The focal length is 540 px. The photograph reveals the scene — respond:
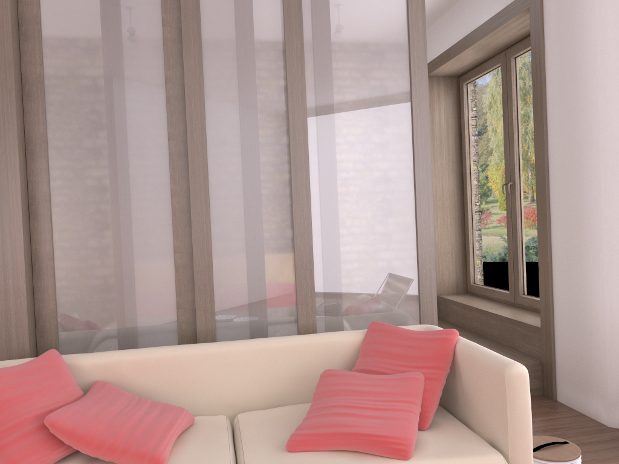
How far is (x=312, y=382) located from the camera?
265 cm

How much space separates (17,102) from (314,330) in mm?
1887

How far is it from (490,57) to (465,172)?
3.77ft

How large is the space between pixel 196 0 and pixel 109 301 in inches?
64.6

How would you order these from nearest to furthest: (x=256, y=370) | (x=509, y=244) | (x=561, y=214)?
(x=256, y=370) → (x=561, y=214) → (x=509, y=244)

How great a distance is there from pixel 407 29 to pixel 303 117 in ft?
2.57

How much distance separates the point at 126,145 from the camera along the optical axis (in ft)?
9.22

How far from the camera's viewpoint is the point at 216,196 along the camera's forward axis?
285cm

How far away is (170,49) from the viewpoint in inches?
111

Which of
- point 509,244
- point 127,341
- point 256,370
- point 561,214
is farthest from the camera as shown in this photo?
point 509,244

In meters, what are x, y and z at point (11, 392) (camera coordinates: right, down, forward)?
(-1.16, 0.63, 2.09)

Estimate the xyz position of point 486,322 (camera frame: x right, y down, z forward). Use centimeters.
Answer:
(153, 78, 462)

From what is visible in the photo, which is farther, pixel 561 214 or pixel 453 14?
pixel 453 14

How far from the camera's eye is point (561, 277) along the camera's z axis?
11.9 feet

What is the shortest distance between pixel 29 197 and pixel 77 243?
1.06ft

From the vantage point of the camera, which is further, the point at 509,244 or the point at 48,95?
the point at 509,244

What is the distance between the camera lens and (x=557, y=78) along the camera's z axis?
355 cm

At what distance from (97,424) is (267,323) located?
107 cm

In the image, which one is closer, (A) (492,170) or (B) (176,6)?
(B) (176,6)

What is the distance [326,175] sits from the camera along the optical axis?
9.57 feet

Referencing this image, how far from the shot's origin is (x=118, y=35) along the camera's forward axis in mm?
2795

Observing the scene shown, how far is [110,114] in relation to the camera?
279 cm

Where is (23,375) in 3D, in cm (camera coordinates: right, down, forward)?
(-117, 59, 219)
